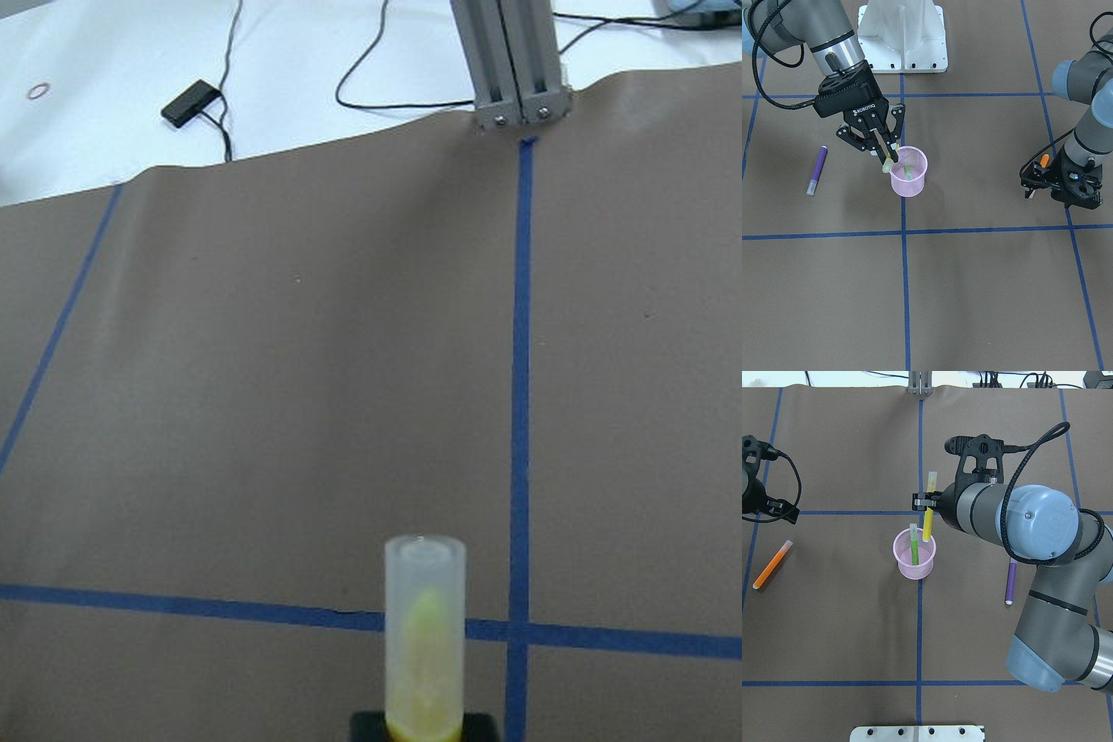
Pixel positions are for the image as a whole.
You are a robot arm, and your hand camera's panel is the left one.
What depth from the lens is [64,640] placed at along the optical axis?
0.447 m

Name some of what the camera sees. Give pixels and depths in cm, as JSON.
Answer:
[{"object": "yellow pen", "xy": [423, 643], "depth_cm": 13.9}]

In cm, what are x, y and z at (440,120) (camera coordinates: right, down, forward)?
(5.5, -19.9, 56.7)

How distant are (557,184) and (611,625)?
0.293 metres

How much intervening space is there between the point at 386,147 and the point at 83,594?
15.65 inches

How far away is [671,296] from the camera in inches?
16.65

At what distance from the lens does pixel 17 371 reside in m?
0.596

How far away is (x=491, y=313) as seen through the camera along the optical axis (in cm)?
46.1

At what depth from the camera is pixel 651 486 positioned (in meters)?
0.372

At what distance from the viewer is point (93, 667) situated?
0.431m

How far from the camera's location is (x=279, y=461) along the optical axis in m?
0.460

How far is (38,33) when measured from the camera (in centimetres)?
118.3

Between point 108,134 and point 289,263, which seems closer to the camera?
point 289,263

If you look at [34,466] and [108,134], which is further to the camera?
[108,134]

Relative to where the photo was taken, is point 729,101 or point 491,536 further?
point 729,101

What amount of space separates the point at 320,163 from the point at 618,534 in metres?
0.383

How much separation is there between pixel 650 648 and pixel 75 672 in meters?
0.329

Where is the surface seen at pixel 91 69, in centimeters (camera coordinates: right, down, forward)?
(-41.6, -45.1, 105.6)
